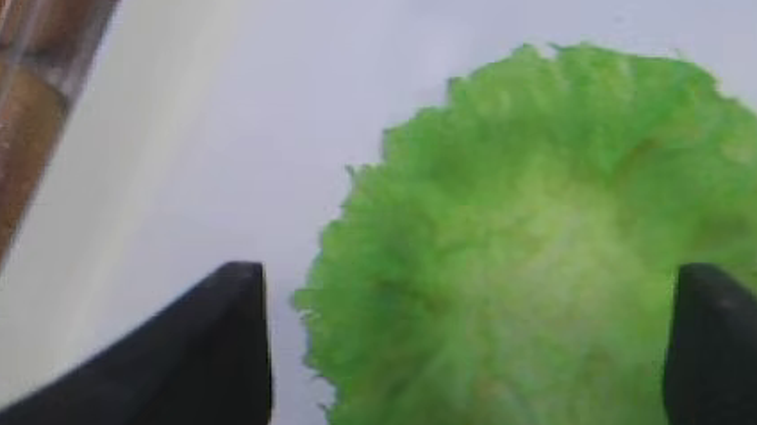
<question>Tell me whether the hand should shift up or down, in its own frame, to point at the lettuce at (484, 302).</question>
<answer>down</answer>
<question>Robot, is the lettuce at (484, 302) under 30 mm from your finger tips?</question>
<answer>no</answer>
